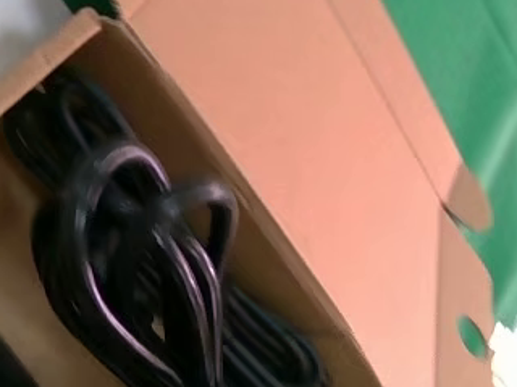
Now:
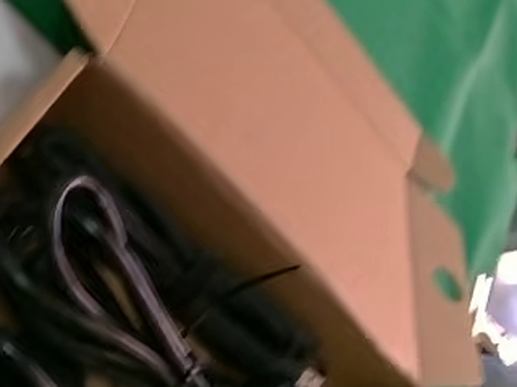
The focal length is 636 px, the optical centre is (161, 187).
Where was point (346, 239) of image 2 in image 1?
[372, 274]
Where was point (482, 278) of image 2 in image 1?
[499, 326]
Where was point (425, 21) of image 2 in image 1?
[483, 41]
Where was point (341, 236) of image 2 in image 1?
[368, 270]
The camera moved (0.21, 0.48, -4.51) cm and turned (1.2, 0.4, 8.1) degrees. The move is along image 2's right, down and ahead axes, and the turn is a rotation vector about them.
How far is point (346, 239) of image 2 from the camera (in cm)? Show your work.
In image 1: (372, 274)
Lens distortion: small
With the camera's turn undone = (372, 274) rotated by (-1.2, -0.4, -8.1) degrees = (379, 257)
Parallax in x = 379 - 346 = 33 px
Pixels from centre = 379 - 161 = 218 px
Depth = (focal length * move right - pixels from centre * move ahead) / parallax = (636 * 0.21 - 218 * (-4.51)) / 33 = (133.56 - (-983.18)) / 33 = 1116.74 / 33 = 33.8 cm
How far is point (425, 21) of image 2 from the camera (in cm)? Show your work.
In image 1: (483, 41)
Lens distortion: small
With the camera's turn undone = (483, 41) rotated by (-1.2, -0.4, -8.1) degrees = (453, 12)
Parallax in x = 453 - 425 = 28 px
Pixels from centre = 453 - 161 = 292 px
Depth = (focal length * move right - pixels from centre * move ahead) / parallax = (636 * 0.21 - 292 * (-4.51)) / 28 = (133.56 - (-1316.92)) / 28 = 1450.48 / 28 = 51.8 cm
